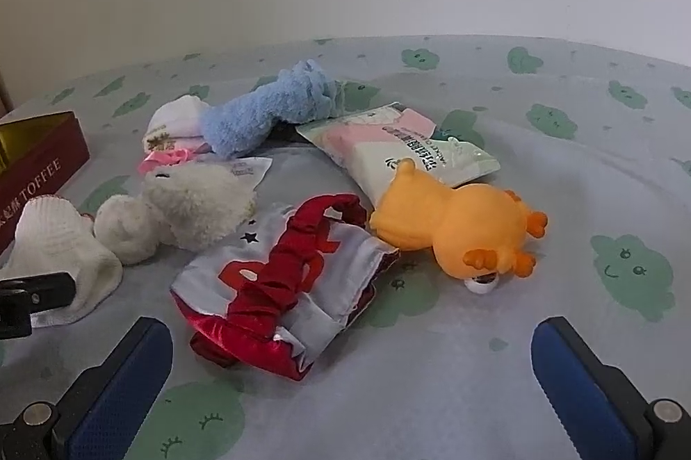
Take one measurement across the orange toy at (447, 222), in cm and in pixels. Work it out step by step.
Actual span ≈ 7.1 cm
Edges: (380, 201), (522, 246)
Span in pixels = √((522 − 380)² + (246 − 201)²) = 149 px
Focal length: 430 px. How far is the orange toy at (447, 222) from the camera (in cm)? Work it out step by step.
Distance from the camera = focal length × actual span ÷ span in pixels = 430 × 7.1 ÷ 149 = 20.5 cm
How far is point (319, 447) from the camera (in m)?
0.143
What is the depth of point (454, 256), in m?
0.189
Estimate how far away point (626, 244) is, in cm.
21.0
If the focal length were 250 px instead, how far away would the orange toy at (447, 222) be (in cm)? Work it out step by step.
Distance from the camera = focal length × actual span ÷ span in pixels = 250 × 7.1 ÷ 149 = 11.9 cm
